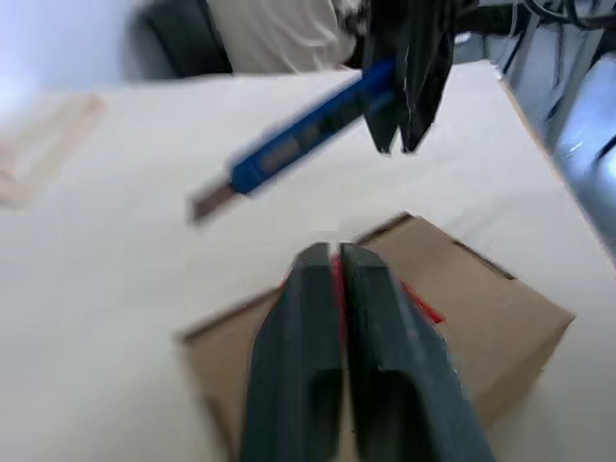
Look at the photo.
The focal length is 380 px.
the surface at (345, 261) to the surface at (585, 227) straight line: 32.1 cm
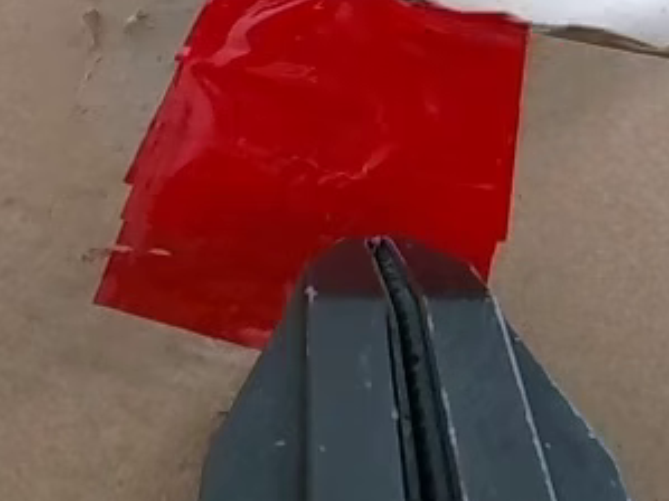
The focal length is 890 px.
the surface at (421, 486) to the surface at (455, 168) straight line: 6.0 cm
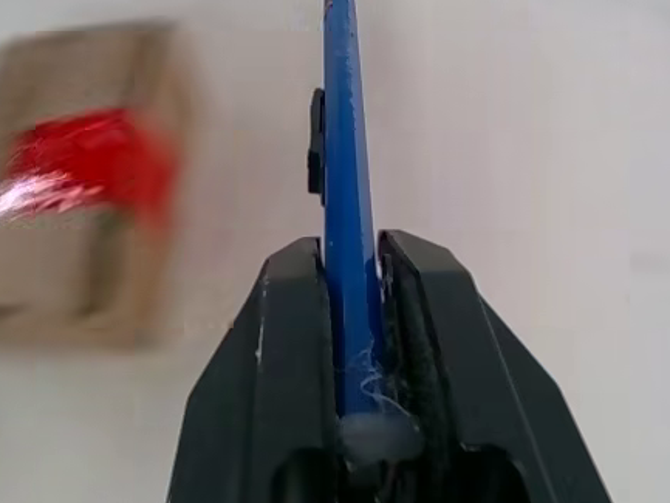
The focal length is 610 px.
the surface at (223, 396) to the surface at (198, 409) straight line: 0.3 cm
